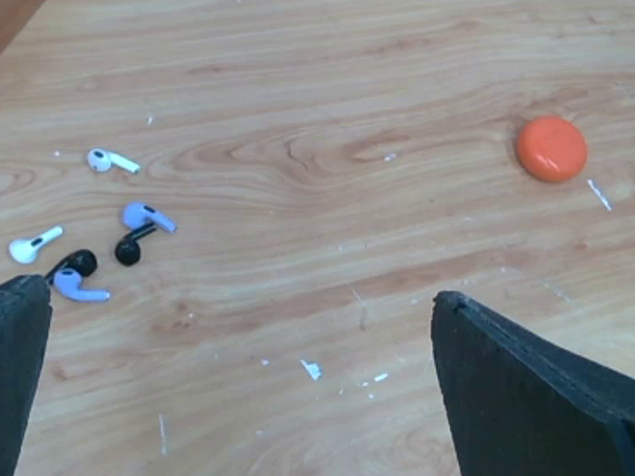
Is the white earbud at pixel (23, 248) on the left or right of the gripper as seen in the photo? Answer in JSON. -> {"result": "left"}
How far does the hand have to reach forward to get level with the white earbud at pixel (23, 248) (centimetres)? Roughly is fine. Answer in JSON. -> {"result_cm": 15}
